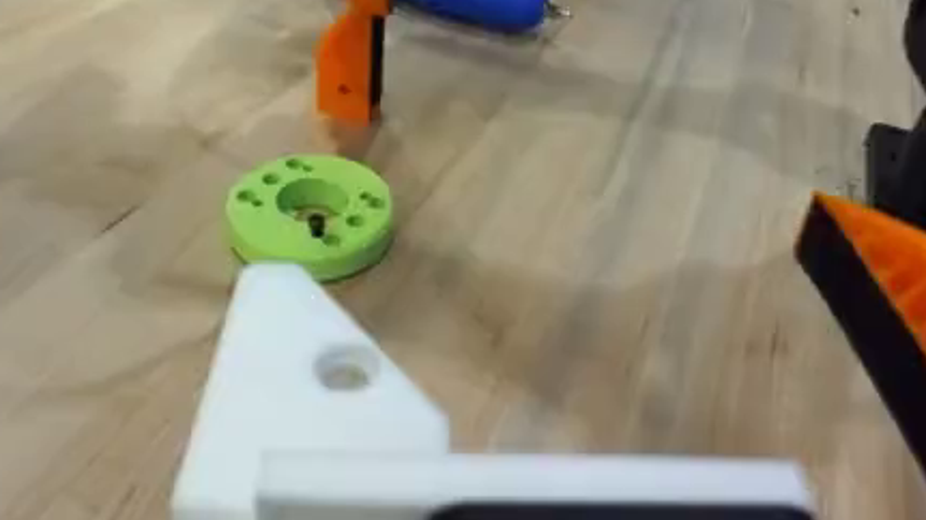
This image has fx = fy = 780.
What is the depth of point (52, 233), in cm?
40.5
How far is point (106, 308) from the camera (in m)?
0.368
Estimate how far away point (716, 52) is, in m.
0.657
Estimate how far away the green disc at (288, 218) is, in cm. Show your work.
True size ≈ 8.3 cm
Edges: (228, 218), (392, 218)
Size in pixels = 392 - 228 = 164 px
Distance = focal length * true size / size in pixels = 780 * 8.3 / 164 = 39.5 cm
